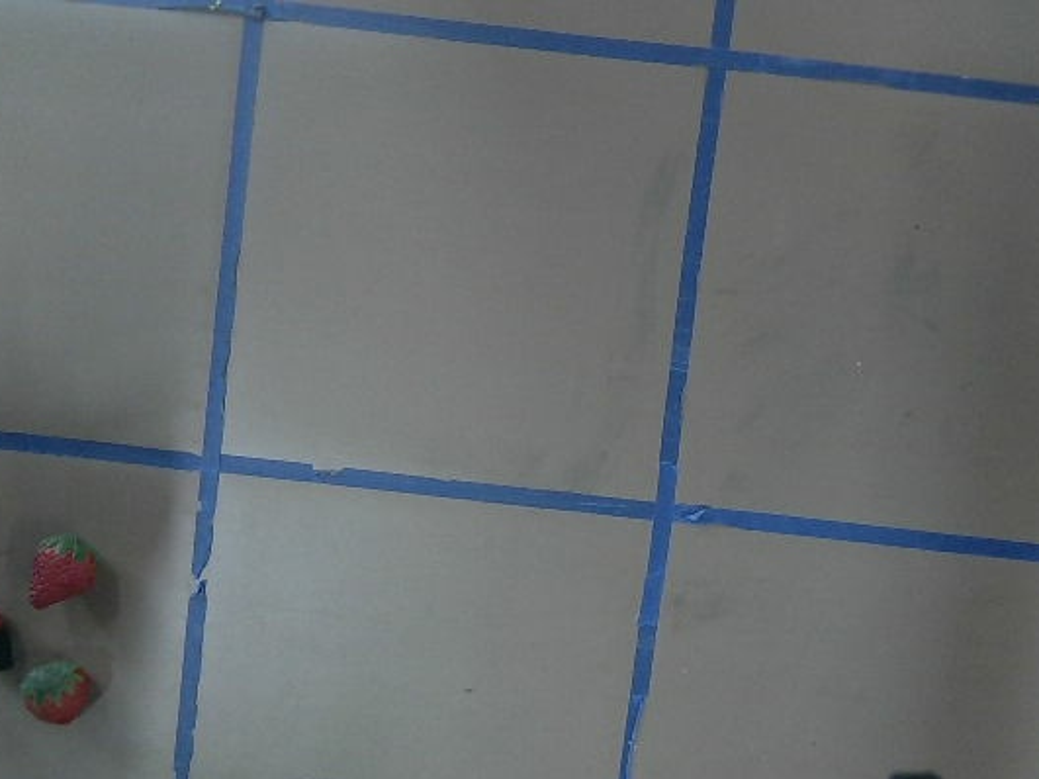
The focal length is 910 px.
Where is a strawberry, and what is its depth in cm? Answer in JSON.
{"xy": [67, 562], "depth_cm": 46.2}
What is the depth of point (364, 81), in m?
0.470
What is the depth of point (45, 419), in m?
0.484
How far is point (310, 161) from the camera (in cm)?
47.3
